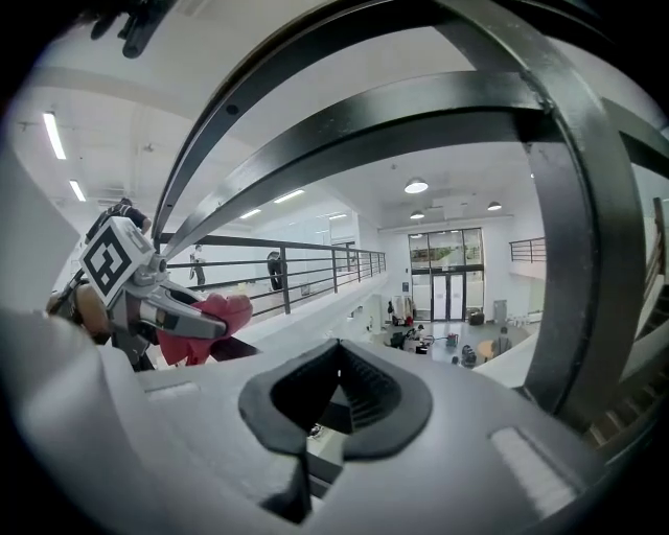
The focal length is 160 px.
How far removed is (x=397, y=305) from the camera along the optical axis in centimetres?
673.5

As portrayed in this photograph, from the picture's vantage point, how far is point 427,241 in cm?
656.1

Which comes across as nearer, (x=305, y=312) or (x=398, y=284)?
(x=305, y=312)

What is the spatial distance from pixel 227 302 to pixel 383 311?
7.681m

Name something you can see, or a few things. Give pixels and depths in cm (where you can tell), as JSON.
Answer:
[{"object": "handrail", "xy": [418, 114]}, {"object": "cloth", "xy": [214, 312], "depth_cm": 16.8}]

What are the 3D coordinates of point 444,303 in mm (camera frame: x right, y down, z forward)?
(4755, 1831, 6307)

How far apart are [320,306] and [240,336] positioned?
1.060m

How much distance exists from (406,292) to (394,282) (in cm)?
67.4

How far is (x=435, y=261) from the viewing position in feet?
21.170

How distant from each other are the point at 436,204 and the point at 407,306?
14.214ft

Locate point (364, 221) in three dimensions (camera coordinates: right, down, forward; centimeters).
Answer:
(81.8, -141.4, 515.4)

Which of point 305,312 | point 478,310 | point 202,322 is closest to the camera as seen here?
point 202,322

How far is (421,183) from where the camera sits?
8.986 ft

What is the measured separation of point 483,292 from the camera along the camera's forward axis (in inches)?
218.55

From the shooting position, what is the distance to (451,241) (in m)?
6.132

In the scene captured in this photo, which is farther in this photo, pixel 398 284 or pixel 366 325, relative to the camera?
pixel 398 284

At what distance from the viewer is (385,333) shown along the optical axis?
6.264 m

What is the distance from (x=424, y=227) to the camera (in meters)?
6.234
